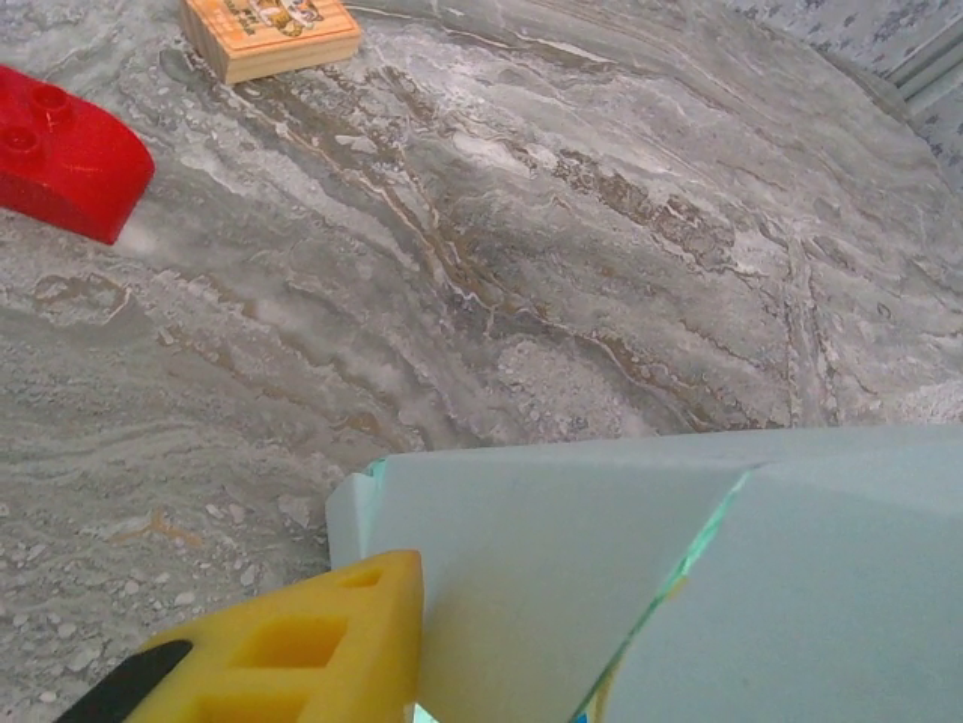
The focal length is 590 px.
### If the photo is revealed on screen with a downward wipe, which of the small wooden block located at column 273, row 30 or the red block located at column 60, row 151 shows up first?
the small wooden block

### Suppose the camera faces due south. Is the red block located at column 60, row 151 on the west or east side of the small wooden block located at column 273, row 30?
east

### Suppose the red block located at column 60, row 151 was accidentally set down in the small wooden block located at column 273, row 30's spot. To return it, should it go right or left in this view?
left

